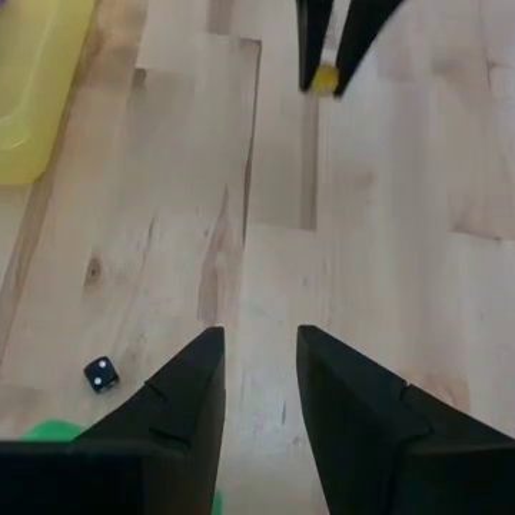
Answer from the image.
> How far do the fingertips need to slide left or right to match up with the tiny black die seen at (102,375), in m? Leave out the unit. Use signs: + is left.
0.069
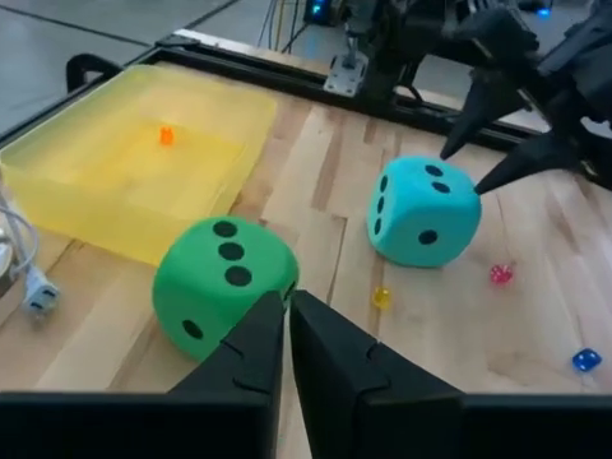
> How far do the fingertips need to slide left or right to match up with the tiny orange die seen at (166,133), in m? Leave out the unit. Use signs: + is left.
0.112
